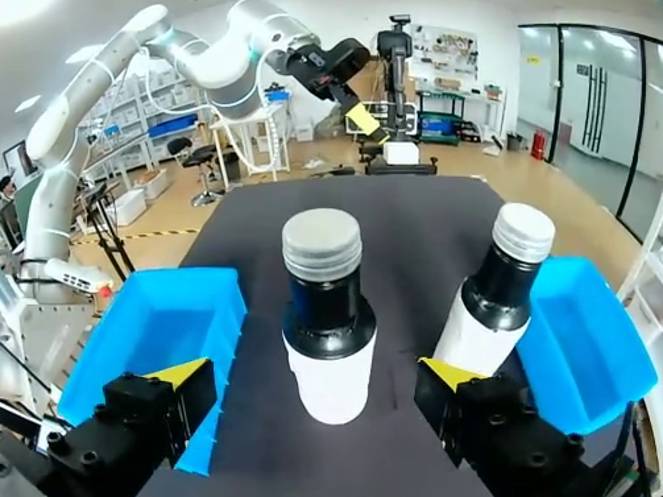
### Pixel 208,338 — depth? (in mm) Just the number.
229

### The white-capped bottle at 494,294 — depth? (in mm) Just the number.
156

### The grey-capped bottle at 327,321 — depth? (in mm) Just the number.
146

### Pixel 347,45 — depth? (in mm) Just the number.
330

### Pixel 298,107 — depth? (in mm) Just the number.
3738

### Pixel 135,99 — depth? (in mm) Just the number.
3155

